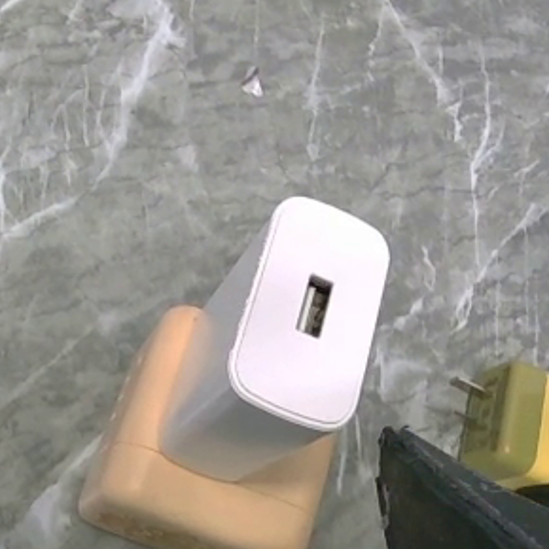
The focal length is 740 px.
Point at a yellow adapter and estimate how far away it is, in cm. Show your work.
Pixel: (534, 428)
Edges: (528, 366), (537, 483)
Span in the image = sqrt((537 - 528)^2 + (483 - 366)^2) = 117 px
Physical span: about 4.1 cm
Depth = focal length * physical span / span in the image = 740 * 4.1 / 117 = 25.9 cm
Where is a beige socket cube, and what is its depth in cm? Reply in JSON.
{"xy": [248, 527], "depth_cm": 18.6}
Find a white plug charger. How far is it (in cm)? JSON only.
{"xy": [281, 339], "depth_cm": 13.6}
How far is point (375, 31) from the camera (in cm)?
33.2
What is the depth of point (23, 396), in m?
0.236
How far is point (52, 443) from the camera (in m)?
0.234
